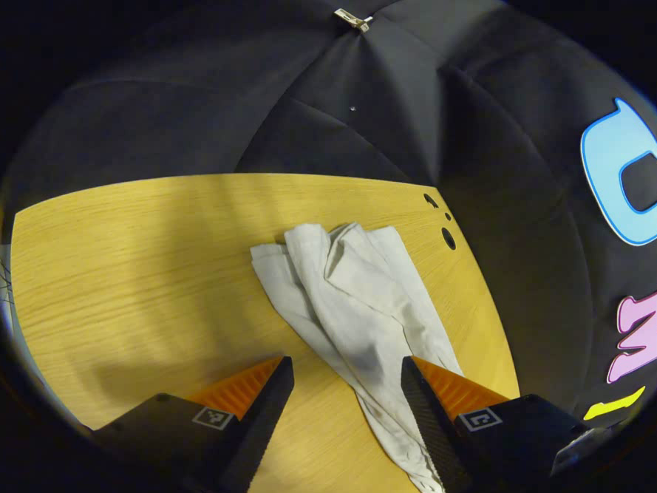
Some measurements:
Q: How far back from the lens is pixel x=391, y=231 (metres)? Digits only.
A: 0.321
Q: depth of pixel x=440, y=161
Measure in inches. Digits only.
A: 23.1
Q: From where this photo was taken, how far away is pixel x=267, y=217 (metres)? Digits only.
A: 0.207
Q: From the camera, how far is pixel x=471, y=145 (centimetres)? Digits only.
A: 47.9
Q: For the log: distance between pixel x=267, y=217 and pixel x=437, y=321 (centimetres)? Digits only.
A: 26.8
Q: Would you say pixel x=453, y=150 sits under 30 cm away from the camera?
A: No.
